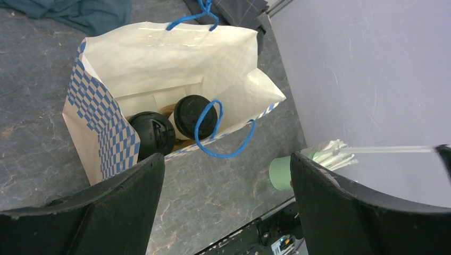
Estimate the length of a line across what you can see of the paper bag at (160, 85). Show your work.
Actual size: about 36.8 cm
Endpoints: (65, 120), (256, 51)
Size in the image = sqrt((256 - 65)^2 + (120 - 51)^2) = 203 px
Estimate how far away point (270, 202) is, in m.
0.708
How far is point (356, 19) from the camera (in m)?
0.746
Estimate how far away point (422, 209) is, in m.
0.057
